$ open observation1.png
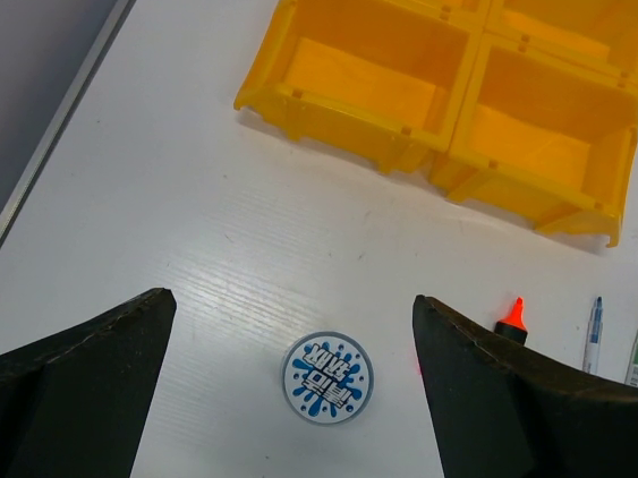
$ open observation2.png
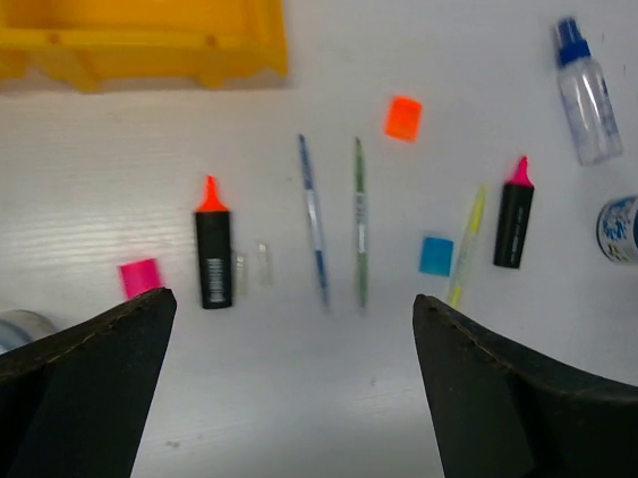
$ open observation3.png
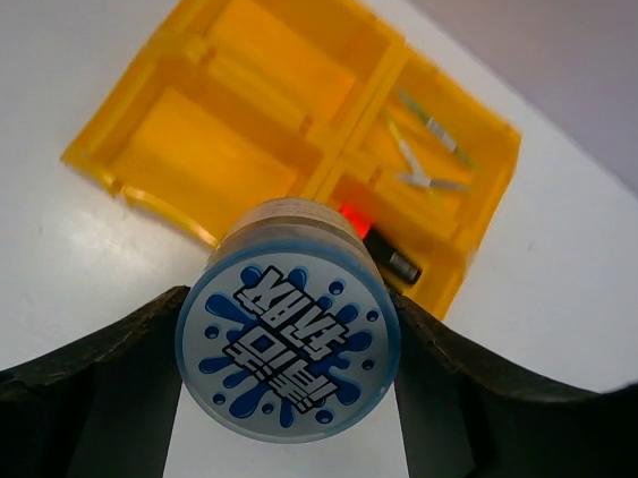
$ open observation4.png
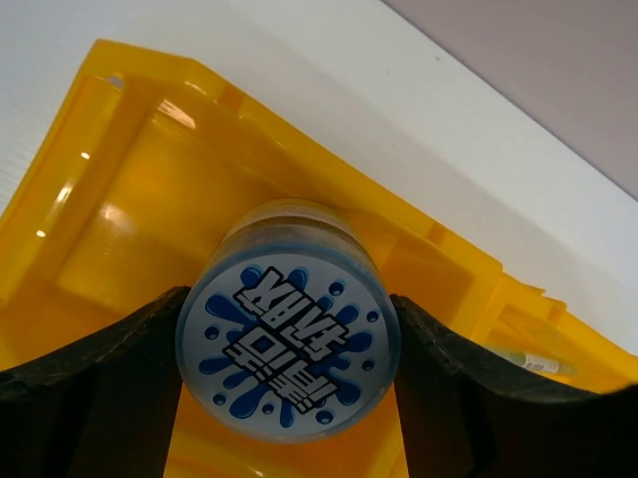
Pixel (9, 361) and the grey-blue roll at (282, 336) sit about eleven centimetres from each other.
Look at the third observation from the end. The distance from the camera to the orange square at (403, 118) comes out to thirty-eight centimetres.
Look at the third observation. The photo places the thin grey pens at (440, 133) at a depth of forty-four centimetres.
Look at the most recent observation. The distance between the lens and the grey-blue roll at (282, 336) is eleven centimetres.
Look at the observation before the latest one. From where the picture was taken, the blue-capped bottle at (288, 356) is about twelve centimetres away.
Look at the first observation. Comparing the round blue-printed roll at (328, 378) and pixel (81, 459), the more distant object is the round blue-printed roll at (328, 378).
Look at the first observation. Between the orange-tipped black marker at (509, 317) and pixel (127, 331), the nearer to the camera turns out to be pixel (127, 331).
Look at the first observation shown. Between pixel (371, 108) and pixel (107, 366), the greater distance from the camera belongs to pixel (371, 108).
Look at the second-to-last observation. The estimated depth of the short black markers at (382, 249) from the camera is forty-three centimetres.
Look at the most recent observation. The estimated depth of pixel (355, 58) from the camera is twenty-three centimetres.
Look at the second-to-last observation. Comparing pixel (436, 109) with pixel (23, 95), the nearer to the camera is pixel (23, 95).
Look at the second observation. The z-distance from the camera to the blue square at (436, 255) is thirty-eight centimetres.
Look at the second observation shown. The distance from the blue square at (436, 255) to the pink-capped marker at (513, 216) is eight centimetres.
